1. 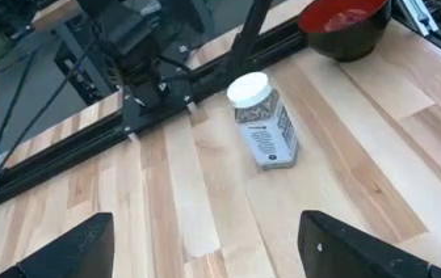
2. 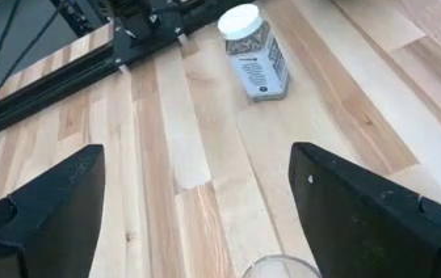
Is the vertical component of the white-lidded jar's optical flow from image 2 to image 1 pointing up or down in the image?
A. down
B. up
A. down
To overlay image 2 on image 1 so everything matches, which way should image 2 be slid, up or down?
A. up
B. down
B. down
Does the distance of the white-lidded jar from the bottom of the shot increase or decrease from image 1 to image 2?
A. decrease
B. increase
B. increase
